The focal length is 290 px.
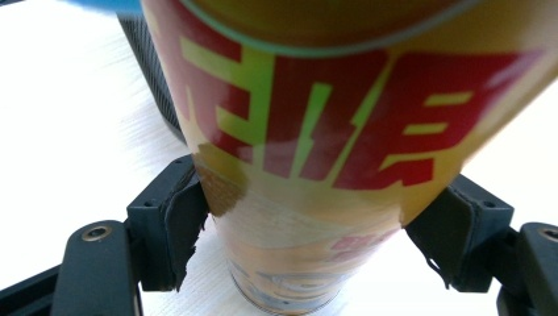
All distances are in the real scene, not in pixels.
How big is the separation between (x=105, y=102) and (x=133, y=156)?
77 millimetres

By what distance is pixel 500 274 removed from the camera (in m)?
0.069

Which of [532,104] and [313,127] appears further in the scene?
[532,104]

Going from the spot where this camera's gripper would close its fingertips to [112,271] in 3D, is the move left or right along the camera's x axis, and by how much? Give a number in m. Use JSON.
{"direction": "left", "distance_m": 0.041}

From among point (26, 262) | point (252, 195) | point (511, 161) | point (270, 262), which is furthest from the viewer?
point (511, 161)

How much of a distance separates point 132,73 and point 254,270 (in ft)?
0.922

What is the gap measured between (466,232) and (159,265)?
78 millimetres

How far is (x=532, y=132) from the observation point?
268mm

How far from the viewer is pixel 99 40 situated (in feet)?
1.080

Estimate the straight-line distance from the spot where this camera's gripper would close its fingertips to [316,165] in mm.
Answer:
67

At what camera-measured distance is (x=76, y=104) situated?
0.267m

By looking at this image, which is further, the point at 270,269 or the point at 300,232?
the point at 270,269

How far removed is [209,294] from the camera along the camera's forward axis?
0.177m

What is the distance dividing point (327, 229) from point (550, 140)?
1.036ft

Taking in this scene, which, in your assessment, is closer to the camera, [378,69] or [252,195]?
[378,69]

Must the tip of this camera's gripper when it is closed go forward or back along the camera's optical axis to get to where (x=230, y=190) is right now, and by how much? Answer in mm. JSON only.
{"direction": "back", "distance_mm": 52}

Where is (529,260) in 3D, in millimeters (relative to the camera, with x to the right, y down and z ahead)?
(52, 21, 59)

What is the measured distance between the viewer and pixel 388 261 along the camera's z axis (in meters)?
0.194

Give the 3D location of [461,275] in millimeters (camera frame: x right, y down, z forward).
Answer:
(47, 31, 74)

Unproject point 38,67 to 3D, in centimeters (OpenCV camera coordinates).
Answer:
(-25.2, -9.5, 29.7)

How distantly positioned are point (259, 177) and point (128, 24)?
18.4cm

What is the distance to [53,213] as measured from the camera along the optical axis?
203 mm

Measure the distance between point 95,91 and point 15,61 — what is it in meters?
0.108

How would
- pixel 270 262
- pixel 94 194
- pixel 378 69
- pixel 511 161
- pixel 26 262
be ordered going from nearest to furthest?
pixel 378 69, pixel 270 262, pixel 26 262, pixel 94 194, pixel 511 161

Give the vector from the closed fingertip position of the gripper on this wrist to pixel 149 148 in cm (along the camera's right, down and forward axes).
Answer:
(-11.9, -1.6, 12.8)

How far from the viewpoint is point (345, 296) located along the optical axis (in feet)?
0.592

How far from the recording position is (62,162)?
22.9cm
